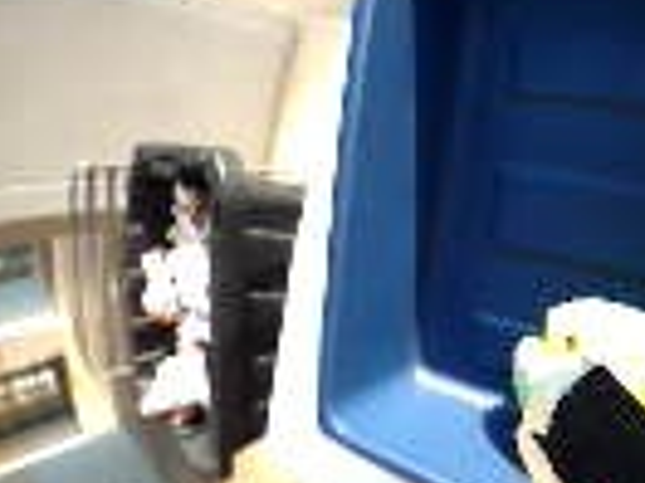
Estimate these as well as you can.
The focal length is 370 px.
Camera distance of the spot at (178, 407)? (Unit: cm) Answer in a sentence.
The distance between the lens and the spot at (178, 407) is 63.0 centimetres.

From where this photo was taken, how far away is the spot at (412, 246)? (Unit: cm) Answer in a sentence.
From where the picture was taken, the spot at (412, 246) is about 23.3 centimetres away.

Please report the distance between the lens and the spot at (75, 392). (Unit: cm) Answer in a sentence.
From the viewpoint of this photo, the spot at (75, 392) is 440.2 centimetres away.

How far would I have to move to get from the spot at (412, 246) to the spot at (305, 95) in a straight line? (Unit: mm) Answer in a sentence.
The distance from the spot at (412, 246) to the spot at (305, 95) is 1345 millimetres.

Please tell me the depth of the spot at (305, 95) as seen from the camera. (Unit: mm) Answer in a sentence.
Along the camera's viewing axis, the spot at (305, 95) is 1445 millimetres out.

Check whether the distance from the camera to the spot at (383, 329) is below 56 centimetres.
yes

